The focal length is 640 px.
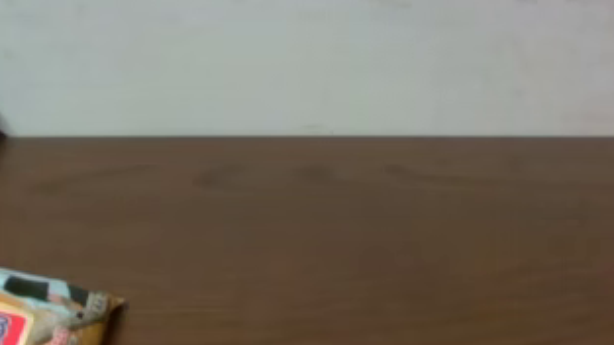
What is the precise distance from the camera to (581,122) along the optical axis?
0.66 m

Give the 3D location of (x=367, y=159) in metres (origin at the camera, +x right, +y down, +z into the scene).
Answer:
(0.052, -0.010, 0.581)

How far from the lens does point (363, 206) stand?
1.660ft

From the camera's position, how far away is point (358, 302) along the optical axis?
0.40 m

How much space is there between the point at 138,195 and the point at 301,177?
0.452 ft

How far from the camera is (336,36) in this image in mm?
588

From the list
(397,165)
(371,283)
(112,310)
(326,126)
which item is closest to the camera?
(112,310)

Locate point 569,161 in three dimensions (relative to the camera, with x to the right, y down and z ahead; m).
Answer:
(0.230, -0.008, 0.605)

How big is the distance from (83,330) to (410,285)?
210 millimetres

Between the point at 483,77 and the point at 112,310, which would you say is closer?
the point at 112,310

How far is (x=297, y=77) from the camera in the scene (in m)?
0.60

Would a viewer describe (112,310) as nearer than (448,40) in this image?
Yes

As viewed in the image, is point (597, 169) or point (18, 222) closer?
point (18, 222)

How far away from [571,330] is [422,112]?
0.951ft

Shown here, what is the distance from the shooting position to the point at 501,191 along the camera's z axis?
1.787ft

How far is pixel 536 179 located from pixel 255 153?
23.9cm

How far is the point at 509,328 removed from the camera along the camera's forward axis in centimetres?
38.4

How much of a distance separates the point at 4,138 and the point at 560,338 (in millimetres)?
495

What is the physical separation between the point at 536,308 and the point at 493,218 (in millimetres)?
110

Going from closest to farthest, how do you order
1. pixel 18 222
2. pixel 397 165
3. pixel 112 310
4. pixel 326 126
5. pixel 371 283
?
pixel 112 310 < pixel 371 283 < pixel 18 222 < pixel 397 165 < pixel 326 126

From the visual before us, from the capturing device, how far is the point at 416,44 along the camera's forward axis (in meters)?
0.60

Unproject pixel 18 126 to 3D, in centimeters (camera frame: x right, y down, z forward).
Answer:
(-27.4, -4.5, 58.1)

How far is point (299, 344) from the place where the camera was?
1.168 feet
